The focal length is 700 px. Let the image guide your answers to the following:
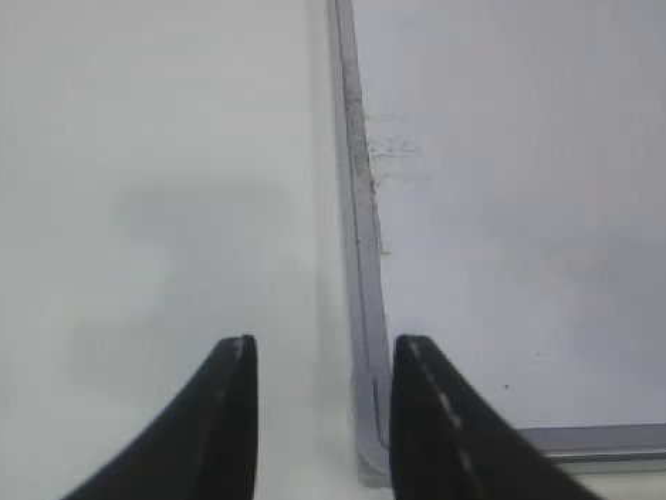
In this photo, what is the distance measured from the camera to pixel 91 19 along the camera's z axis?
19.85 inches

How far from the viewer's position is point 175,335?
0.350 meters

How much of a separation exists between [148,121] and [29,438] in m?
0.206

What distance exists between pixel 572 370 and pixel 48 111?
34.9cm

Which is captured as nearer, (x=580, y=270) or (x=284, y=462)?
(x=284, y=462)

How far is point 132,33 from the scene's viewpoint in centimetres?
49.4

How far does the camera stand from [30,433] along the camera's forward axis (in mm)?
324

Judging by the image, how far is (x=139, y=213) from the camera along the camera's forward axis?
0.397 metres

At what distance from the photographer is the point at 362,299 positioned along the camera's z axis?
1.173 ft

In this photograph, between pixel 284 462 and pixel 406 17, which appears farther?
pixel 406 17

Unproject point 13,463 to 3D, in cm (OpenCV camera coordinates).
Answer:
(-14.2, 9.4, 31.6)

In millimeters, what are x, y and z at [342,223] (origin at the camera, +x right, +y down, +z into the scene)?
(5, -15, 386)

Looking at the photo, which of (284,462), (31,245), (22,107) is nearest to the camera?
(284,462)

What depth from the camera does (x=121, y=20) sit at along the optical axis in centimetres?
50.2

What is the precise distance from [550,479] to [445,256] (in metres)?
0.295

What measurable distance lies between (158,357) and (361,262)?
4.47 inches

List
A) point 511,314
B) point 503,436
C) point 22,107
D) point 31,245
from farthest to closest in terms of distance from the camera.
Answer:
point 22,107
point 31,245
point 511,314
point 503,436

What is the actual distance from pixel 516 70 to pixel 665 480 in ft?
0.848

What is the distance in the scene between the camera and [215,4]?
1.672 ft

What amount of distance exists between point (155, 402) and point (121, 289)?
0.226 ft

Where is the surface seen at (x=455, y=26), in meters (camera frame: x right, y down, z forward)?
(0.085, -0.156, 0.480)

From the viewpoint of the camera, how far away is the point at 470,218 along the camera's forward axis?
385 millimetres

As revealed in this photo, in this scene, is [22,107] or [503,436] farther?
[22,107]
